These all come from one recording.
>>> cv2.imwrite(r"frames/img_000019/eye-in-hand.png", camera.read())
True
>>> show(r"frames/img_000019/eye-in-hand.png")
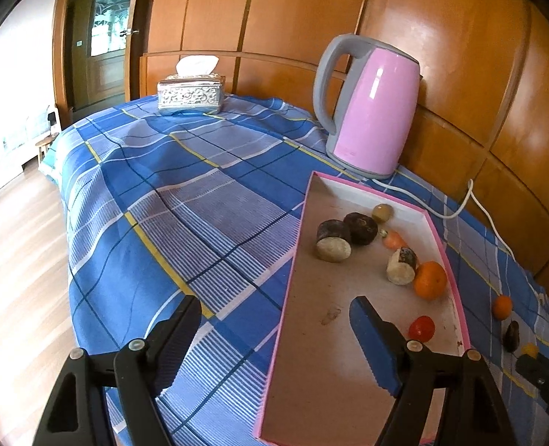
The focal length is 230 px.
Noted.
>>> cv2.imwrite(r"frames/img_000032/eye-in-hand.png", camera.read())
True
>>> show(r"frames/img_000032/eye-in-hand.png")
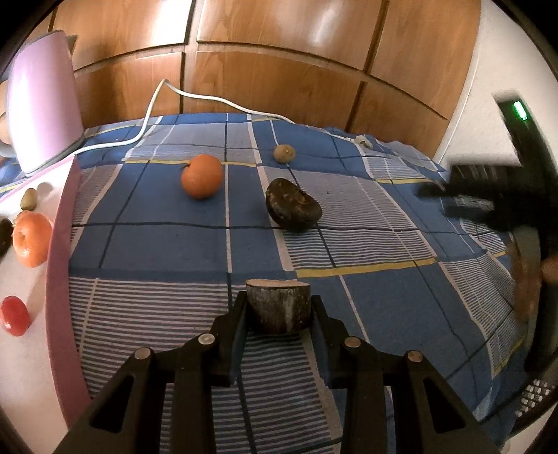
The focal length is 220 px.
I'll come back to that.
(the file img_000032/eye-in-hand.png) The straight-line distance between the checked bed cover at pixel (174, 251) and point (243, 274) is 51 millimeters.
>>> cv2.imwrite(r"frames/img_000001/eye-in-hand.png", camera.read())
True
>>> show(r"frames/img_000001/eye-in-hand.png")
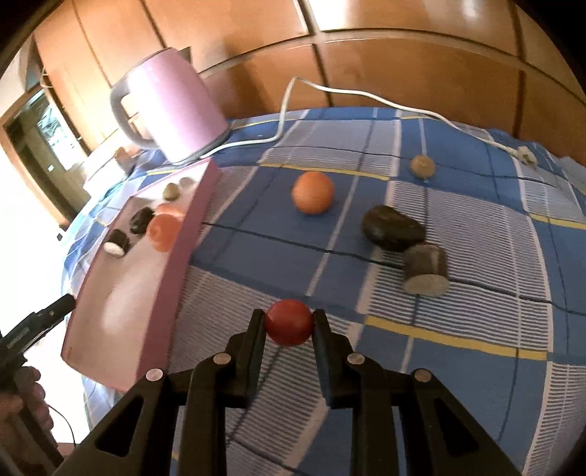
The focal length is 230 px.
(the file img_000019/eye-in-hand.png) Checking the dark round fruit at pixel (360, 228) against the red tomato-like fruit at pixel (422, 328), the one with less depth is the red tomato-like fruit.
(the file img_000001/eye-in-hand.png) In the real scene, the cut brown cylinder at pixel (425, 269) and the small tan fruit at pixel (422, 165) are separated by 135 millimeters, point to point.
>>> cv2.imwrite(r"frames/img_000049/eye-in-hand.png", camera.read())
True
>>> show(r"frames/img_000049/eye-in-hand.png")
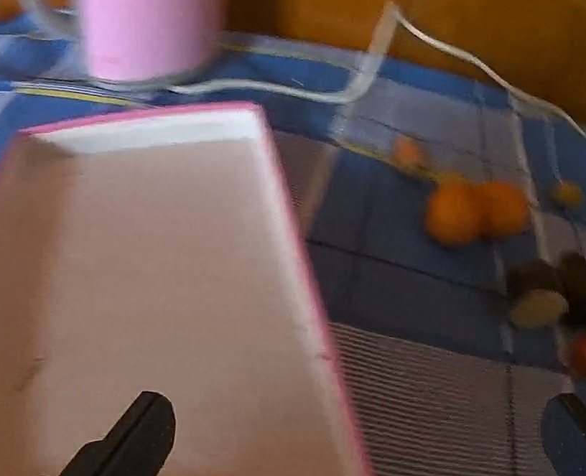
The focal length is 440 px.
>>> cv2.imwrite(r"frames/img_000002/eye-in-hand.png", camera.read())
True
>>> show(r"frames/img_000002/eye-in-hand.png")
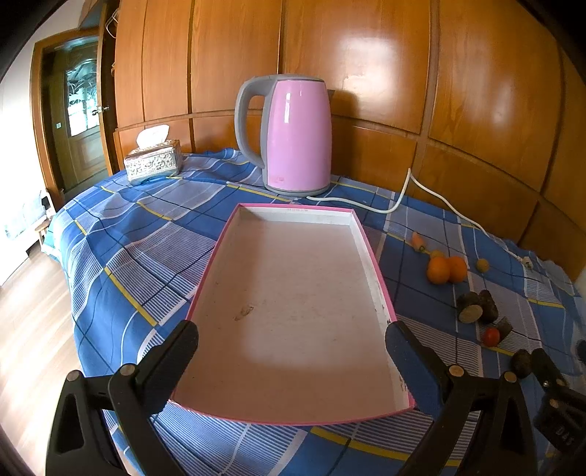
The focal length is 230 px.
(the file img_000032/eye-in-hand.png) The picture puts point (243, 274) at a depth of 137 millimeters.
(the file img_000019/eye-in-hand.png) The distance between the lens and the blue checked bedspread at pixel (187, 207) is 253 millimeters.
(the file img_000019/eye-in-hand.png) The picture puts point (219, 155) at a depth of 362 millimeters.
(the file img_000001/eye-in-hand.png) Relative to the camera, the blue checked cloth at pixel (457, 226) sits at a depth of 158 millimeters.
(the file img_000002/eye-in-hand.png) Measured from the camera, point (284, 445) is 129 millimeters away.
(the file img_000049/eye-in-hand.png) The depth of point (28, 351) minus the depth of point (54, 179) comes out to -93 millimeters.
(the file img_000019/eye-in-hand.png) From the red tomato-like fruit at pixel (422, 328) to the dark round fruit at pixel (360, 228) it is 125 millimeters.
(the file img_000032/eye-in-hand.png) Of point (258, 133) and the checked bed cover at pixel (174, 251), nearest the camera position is the checked bed cover at pixel (174, 251).
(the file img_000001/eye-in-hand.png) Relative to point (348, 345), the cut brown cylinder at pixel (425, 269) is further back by 35 millimeters.
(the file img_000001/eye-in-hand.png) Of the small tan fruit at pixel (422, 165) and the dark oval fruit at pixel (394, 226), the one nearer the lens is the dark oval fruit.
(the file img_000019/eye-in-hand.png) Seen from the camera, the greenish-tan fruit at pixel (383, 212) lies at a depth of 280 millimeters.
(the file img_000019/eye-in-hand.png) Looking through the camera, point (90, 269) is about 196 millimeters away.
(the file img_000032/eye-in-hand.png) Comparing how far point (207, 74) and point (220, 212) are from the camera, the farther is point (207, 74).
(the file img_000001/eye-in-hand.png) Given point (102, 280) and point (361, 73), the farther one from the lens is point (361, 73).
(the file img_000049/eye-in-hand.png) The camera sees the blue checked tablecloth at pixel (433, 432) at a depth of 184 millimeters.
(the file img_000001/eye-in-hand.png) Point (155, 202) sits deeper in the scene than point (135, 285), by 111 millimeters.
